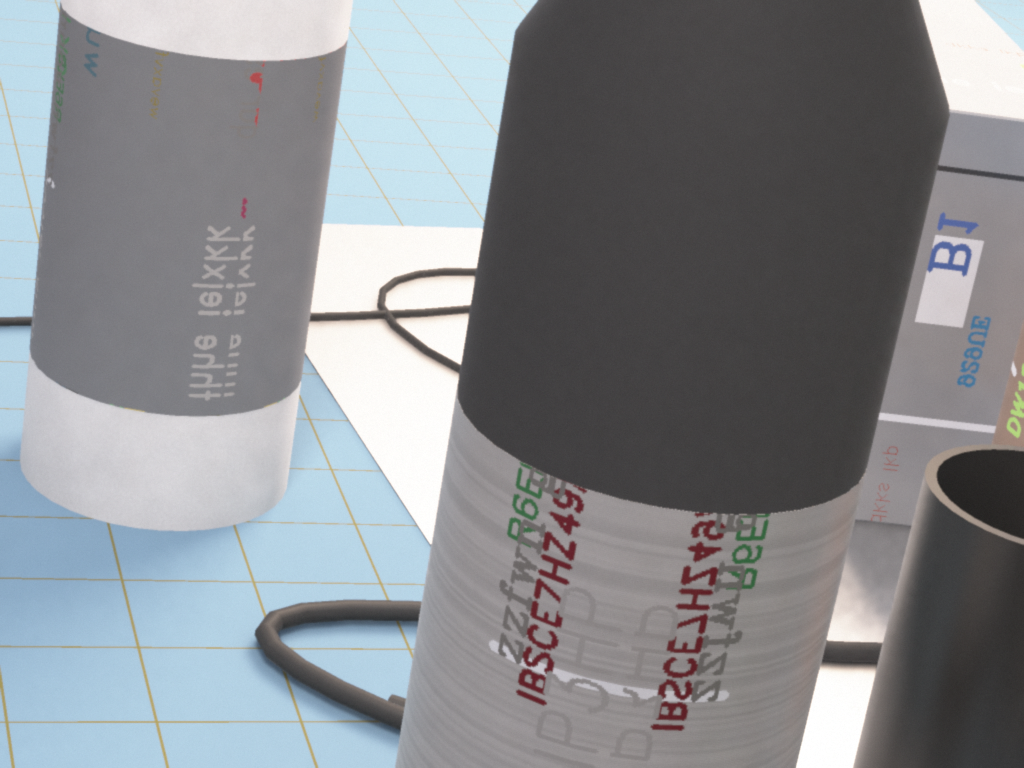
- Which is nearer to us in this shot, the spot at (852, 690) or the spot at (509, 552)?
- the spot at (509, 552)
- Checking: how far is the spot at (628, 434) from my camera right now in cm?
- ~47.6 centimeters
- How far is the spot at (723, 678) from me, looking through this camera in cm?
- ~49.8 centimeters
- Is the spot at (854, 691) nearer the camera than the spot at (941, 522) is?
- nope
